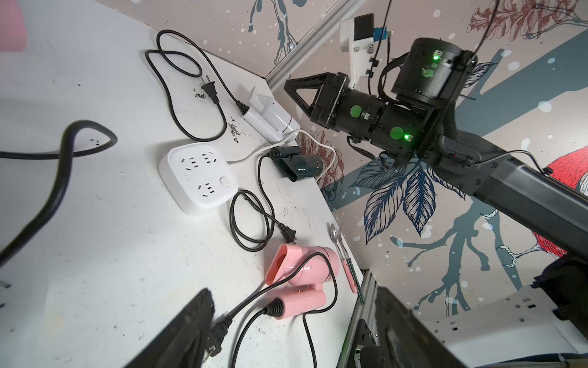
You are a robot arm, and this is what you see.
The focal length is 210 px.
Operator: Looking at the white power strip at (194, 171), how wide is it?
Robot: around 95 mm
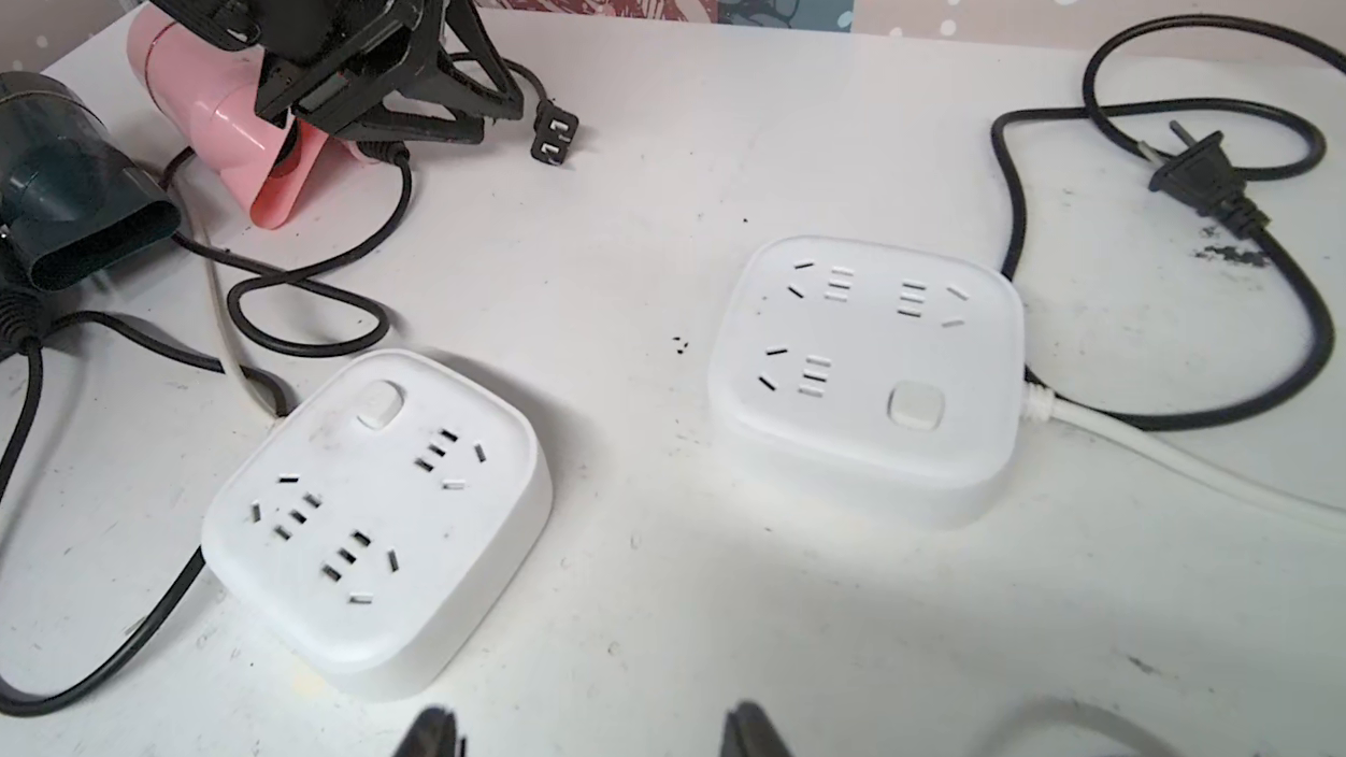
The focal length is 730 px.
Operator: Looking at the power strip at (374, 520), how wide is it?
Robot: around 100 mm
